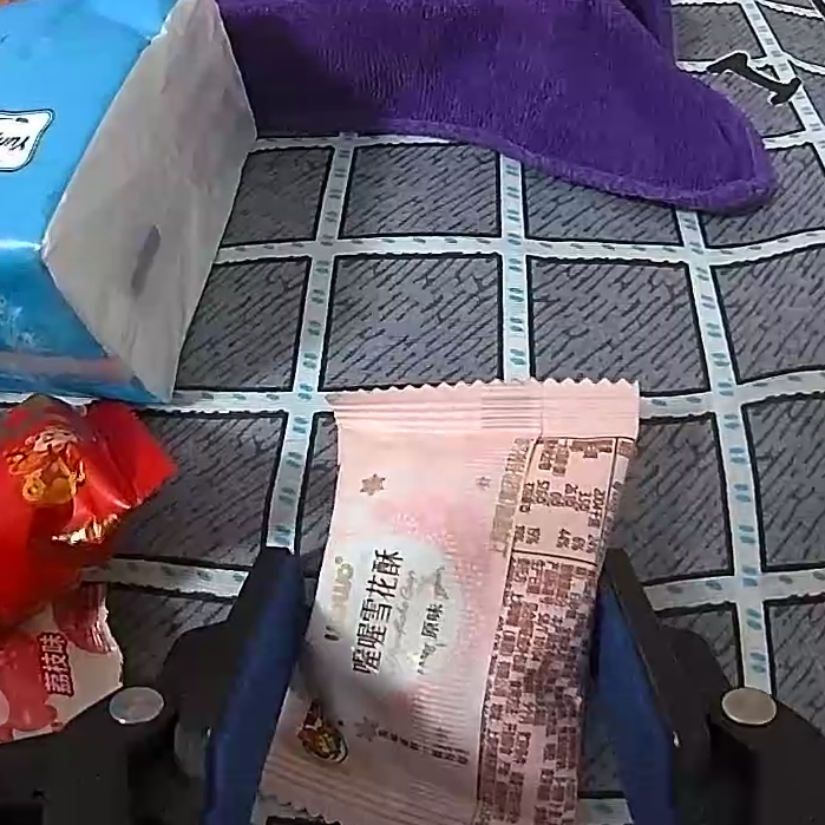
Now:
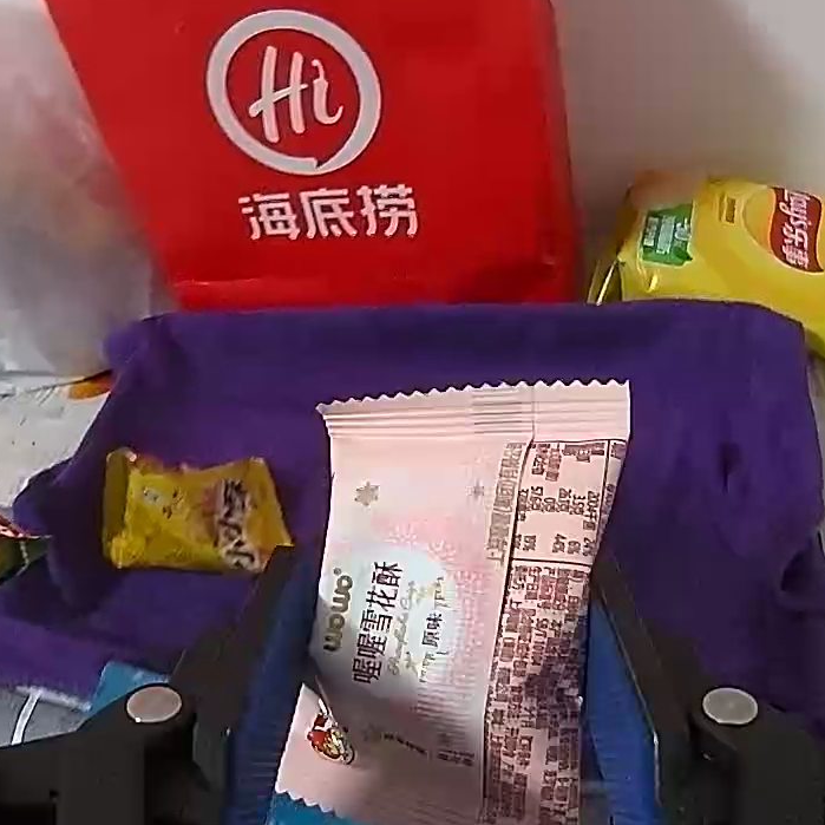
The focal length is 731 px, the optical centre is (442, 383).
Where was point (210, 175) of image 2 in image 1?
out of view
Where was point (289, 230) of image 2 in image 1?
out of view
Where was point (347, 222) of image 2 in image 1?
out of view
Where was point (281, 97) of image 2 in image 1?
out of view
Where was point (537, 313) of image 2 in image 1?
out of view
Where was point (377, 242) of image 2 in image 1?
out of view
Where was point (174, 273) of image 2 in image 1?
out of view
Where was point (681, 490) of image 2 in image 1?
out of view
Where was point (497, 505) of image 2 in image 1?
moved
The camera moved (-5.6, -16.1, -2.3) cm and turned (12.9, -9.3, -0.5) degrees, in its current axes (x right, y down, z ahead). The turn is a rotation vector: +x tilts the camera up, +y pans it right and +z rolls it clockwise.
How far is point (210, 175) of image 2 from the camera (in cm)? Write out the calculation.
In image 1: out of view, so can't triangulate
Depth ≈ 34.7 cm
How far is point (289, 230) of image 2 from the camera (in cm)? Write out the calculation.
In image 1: out of view, so can't triangulate
Depth ≈ 36.3 cm
